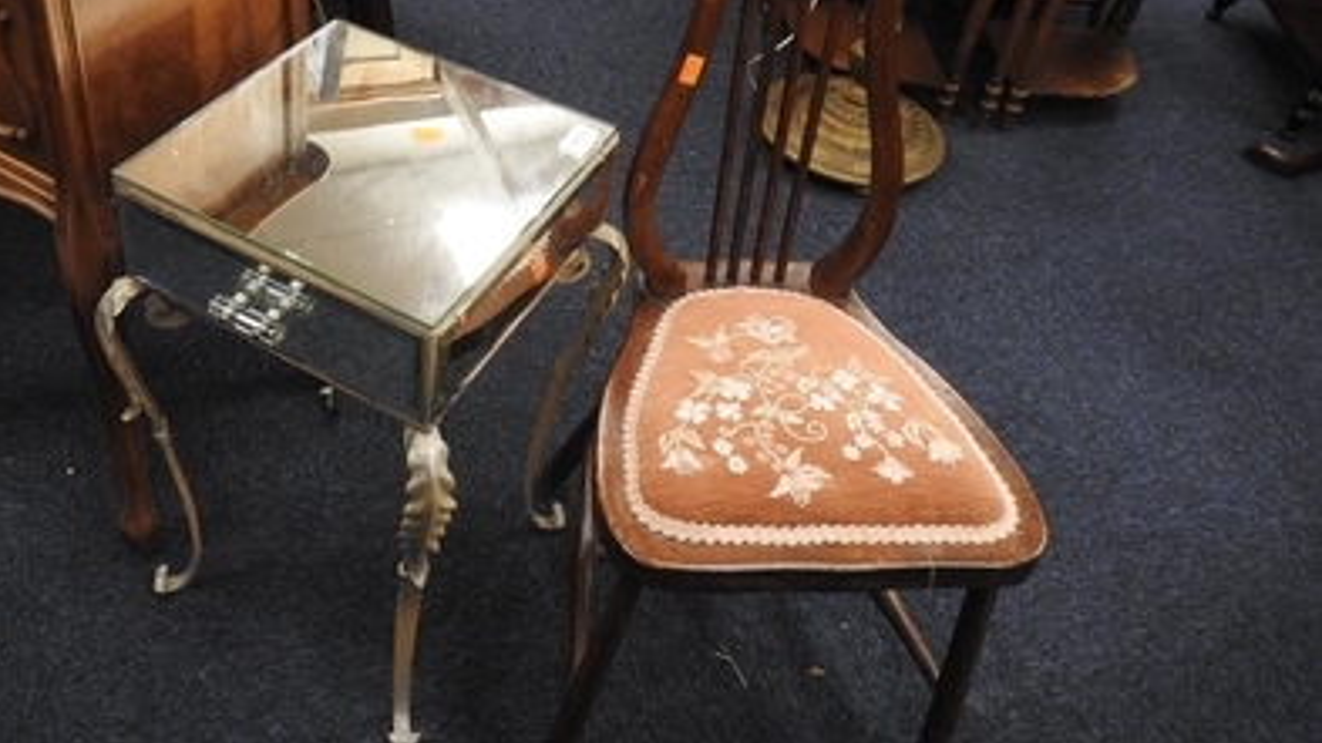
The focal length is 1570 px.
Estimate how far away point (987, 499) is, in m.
1.332
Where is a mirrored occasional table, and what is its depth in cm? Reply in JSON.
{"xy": [368, 250], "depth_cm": 132.1}
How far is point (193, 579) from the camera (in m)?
1.701
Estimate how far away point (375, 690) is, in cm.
161.5
